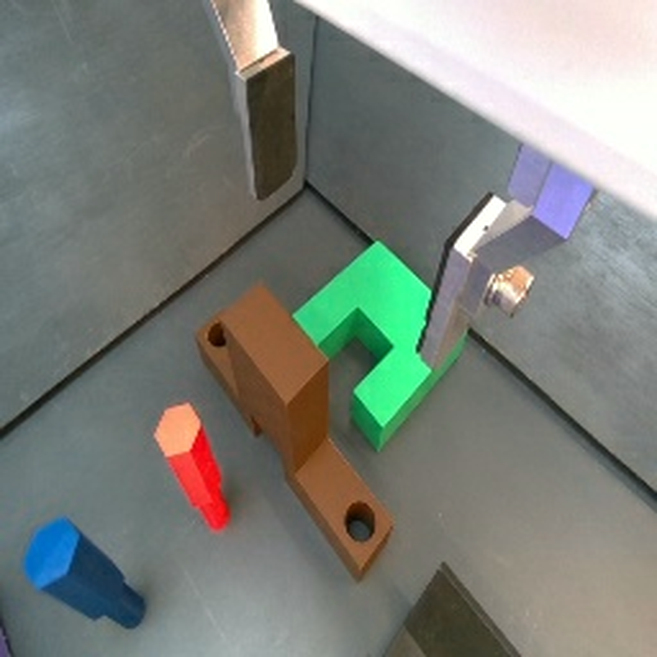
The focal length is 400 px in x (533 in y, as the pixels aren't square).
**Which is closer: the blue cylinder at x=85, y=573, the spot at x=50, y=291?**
blue cylinder at x=85, y=573

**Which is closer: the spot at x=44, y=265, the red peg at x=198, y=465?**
red peg at x=198, y=465

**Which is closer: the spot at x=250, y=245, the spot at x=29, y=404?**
spot at x=29, y=404

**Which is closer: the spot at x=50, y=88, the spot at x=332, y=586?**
spot at x=332, y=586

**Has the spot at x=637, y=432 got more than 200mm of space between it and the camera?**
yes

